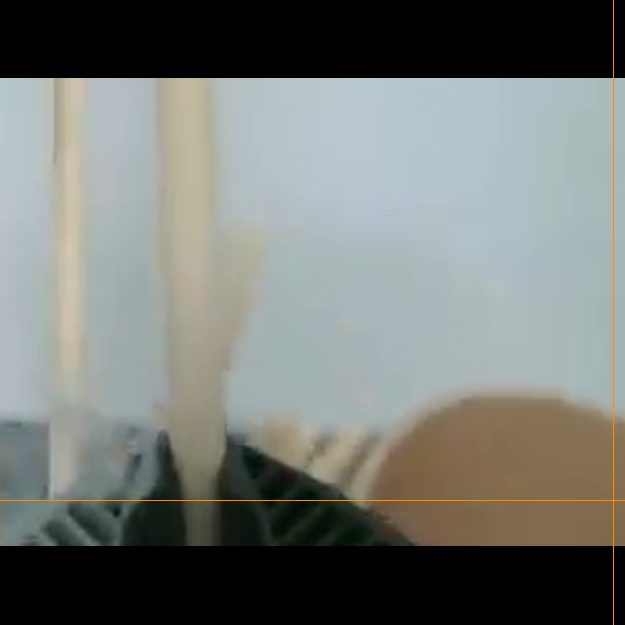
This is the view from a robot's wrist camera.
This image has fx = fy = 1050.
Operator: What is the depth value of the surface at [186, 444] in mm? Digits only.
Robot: 134
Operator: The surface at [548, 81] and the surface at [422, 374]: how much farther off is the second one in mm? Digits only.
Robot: 89
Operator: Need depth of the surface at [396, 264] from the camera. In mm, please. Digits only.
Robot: 384
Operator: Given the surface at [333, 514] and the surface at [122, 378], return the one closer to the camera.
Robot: surface at [333, 514]
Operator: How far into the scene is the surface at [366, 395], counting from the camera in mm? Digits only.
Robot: 433
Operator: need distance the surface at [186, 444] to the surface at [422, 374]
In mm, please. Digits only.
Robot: 303
